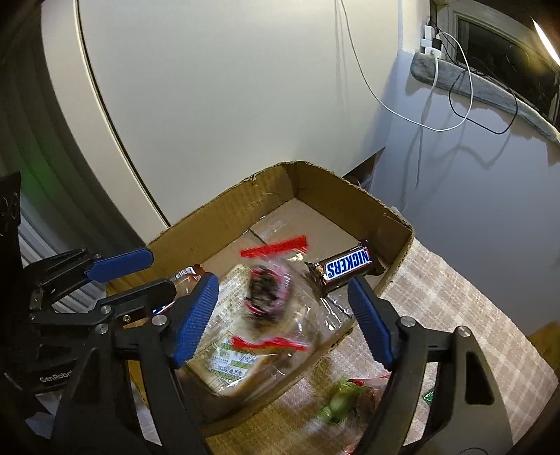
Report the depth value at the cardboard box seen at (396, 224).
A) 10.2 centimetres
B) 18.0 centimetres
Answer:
B
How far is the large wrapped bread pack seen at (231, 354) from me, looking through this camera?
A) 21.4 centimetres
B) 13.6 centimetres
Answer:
B
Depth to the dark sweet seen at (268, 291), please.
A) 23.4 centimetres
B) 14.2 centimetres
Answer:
B
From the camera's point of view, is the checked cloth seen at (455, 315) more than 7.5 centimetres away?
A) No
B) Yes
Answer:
B
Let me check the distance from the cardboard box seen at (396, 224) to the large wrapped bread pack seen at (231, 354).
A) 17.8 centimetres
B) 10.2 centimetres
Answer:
A
